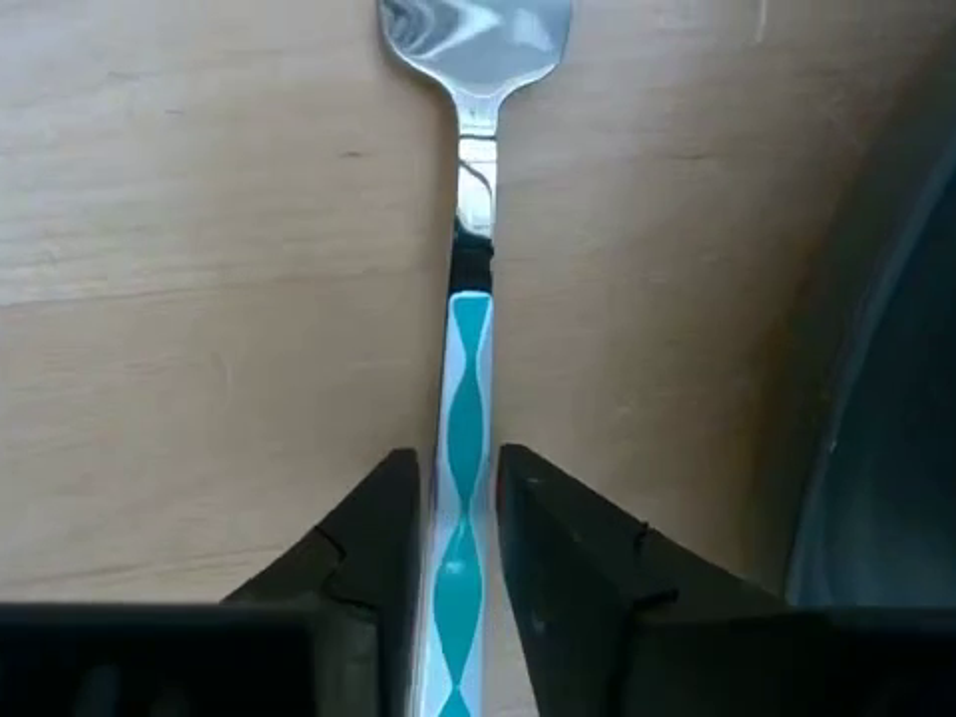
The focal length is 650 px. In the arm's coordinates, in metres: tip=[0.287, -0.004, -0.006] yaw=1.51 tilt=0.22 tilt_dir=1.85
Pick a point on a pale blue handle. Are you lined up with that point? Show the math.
Pale blue handle: at (461, 490)
Where the gripper would land: (440, 471)
Error right in the picture: about 0.002 m
Error up in the picture: about 0.000 m
Picture right, in the arm's axes = (cos(yaw), sin(yaw)) = (cos(1.51), sin(1.51)) = (0.061, 0.998)
Picture up, in the arm's axes = (-sin(yaw), cos(yaw)) = (-0.998, 0.061)
Move = error right * picture right + error up * picture up = 0.002 * (0.061, 0.998) + 0.000 * (-0.998, 0.061) = (0.000, 0.002) m
New position = tip + move = (0.287, -0.004) + (0.000, 0.002) = (0.287, -0.002) m
Length of the move = sqrt(0.000^2 + 0.002^2) = 0.002 m
Lined up (within 0.02 m)? 0.002 < 0.02, so yes
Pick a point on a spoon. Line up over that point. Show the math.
Spoon: at (482, 46)
Where the gripper would land: (440, 471)
Error right in the picture: about 0.004 m
Error up in the picture: about 0.066 m
Picture right, in the arm's axes = (cos(yaw), sin(yaw)) = (cos(1.51), sin(1.51)) = (0.061, 0.998)
Picture up, in the arm's axes = (-sin(yaw), cos(yaw)) = (-0.998, 0.061)
Move = error right * picture right + error up * picture up = 0.004 * (0.061, 0.998) + 0.066 * (-0.998, 0.061) = (-0.066, 0.008) m
New position = tip + move = (0.287, -0.004) + (-0.066, 0.008) = (0.221, 0.004) m
Length of the move = sqrt((-0.066)^2 + 0.008^2) = 0.066 m
Lined up before moving (within 0.02 m)? 0.066 >= 0.02, so no
